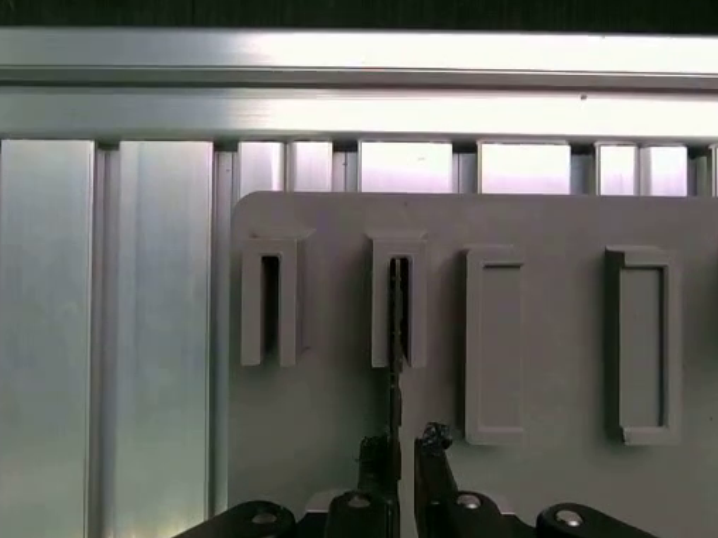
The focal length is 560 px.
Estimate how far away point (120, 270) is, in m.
0.18
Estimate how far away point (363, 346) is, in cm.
17.8
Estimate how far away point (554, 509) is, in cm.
10.6
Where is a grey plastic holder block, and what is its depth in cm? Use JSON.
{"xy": [646, 277], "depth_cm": 17.0}
